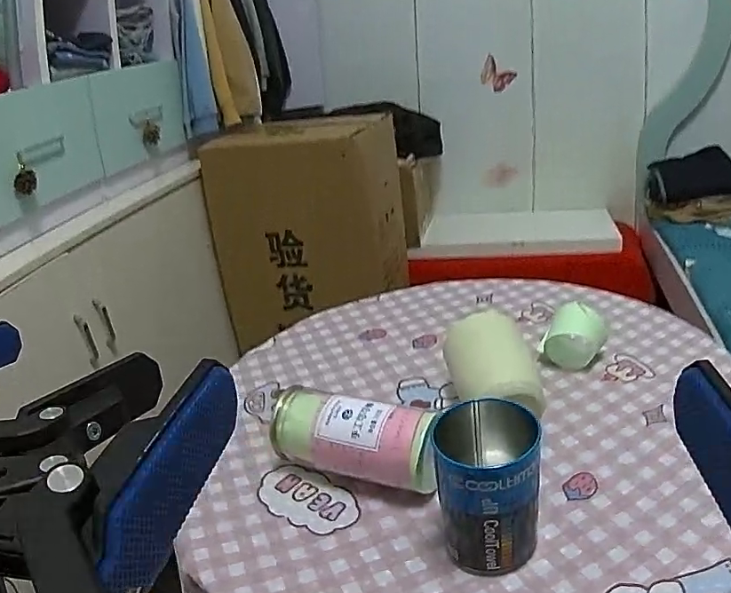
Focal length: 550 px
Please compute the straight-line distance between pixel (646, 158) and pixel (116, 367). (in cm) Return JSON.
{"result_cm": 190.1}
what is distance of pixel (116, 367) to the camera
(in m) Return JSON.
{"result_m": 0.153}
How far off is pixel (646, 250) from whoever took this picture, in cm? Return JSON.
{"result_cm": 164.2}
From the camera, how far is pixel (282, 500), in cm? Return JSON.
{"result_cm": 43.3}
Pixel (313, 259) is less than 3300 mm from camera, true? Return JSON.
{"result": true}
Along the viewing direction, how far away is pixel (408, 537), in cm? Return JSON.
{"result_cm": 38.2}
